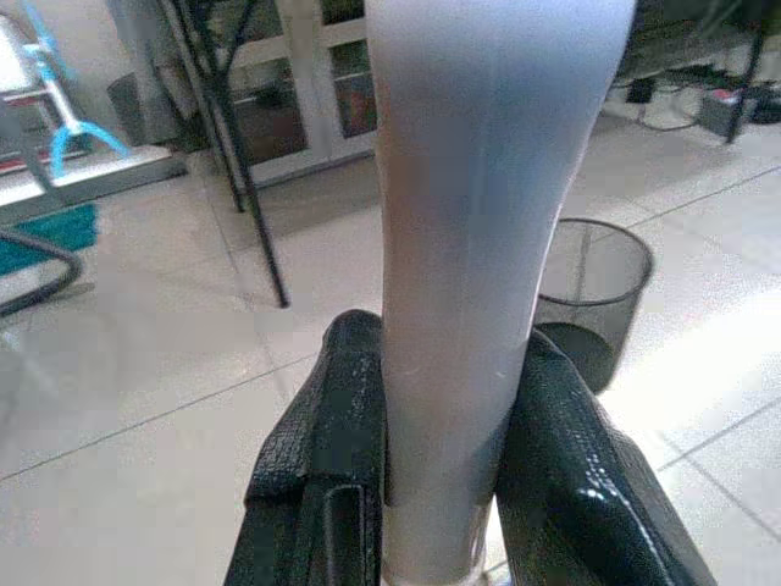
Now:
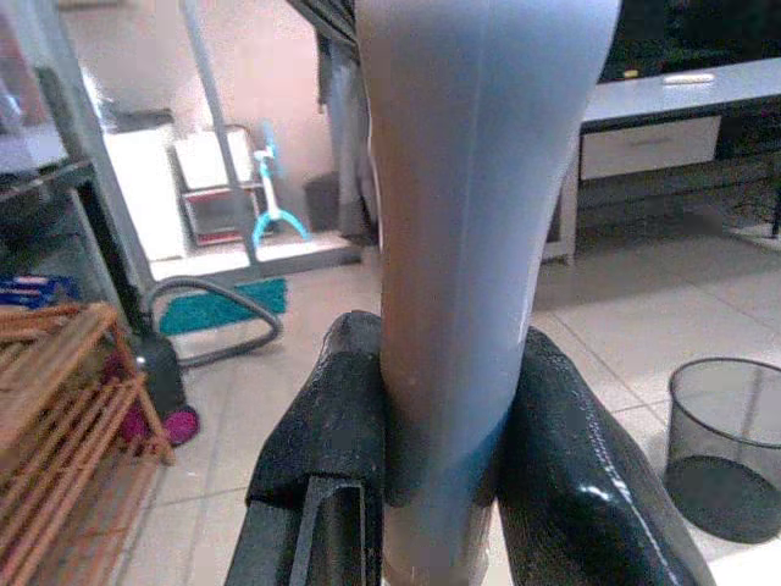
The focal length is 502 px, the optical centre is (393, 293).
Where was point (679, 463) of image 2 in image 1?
hidden
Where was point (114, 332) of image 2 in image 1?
out of view
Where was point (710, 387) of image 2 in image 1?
[548, 251]
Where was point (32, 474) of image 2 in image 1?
out of view
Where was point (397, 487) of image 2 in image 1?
on the gripper
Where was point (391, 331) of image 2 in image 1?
on the gripper
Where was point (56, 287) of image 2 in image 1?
out of view
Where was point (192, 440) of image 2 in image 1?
out of view
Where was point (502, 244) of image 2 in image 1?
moved
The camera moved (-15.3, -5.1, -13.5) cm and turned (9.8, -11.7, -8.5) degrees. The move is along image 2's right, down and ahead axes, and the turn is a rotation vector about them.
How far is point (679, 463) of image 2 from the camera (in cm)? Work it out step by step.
Same point in image 1: hidden, so can't triangulate
Depth by eye ≈ 85.2 cm
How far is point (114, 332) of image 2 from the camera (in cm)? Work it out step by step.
Same point in image 1: out of view, so can't triangulate
Depth by eye ≈ 99.0 cm
